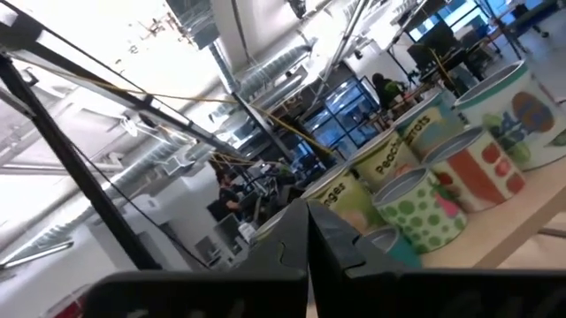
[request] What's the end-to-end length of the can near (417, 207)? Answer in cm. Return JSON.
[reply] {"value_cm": 8.0}
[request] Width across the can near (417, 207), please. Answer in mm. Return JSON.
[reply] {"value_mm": 52}
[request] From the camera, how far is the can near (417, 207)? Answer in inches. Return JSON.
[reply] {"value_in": 9.5}
